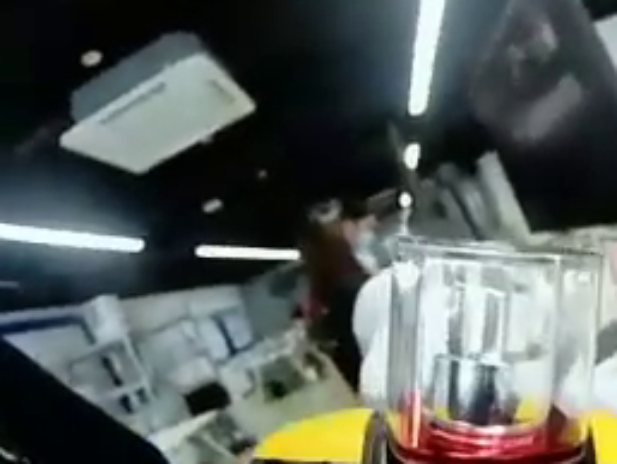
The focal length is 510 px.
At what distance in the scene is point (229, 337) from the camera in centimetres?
612.7

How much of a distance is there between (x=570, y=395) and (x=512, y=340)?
0.015 metres

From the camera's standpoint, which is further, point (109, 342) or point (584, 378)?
point (109, 342)

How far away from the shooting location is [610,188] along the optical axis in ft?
1.793

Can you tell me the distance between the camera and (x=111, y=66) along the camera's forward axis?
2468 millimetres

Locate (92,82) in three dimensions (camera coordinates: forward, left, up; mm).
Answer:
(2446, 1198, 715)

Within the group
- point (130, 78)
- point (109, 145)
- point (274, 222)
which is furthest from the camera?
point (274, 222)

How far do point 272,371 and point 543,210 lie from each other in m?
5.493

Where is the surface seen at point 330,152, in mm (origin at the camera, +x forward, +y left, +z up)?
(5101, -210, 792)

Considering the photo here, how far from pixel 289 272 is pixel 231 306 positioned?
2.823 ft

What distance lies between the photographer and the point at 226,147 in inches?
166.97

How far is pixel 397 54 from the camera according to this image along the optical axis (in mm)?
3686

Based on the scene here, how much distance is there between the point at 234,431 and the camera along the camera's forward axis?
518.0 cm

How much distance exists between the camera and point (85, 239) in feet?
14.136

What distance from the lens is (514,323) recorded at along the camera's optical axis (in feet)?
0.268

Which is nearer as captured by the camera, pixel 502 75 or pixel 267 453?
pixel 267 453

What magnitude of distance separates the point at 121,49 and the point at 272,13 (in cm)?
89.3

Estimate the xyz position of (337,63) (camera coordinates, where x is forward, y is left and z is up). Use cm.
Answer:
(354.5, -17.0, 120.4)

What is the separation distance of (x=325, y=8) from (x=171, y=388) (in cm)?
441.6

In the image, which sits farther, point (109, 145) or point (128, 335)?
point (128, 335)

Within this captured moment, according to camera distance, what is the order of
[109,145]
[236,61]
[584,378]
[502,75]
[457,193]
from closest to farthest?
[584,378]
[502,75]
[109,145]
[236,61]
[457,193]

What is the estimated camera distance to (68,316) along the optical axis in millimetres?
5439

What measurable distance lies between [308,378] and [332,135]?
9.591ft
